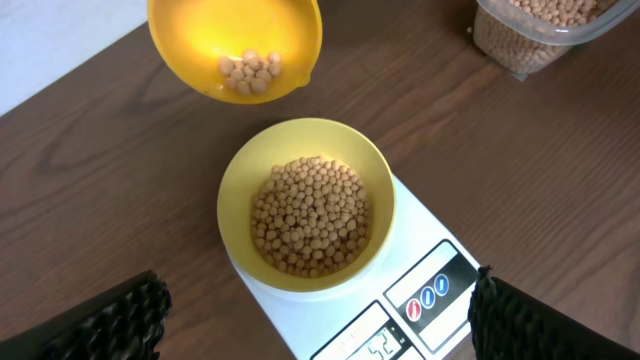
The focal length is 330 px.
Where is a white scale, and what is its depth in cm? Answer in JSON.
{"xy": [390, 316], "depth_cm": 24.4}
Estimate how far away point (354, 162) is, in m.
0.254
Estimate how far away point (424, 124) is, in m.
0.321
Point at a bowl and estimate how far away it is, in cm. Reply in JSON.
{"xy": [307, 138], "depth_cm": 25.1}
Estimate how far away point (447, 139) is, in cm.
31.3
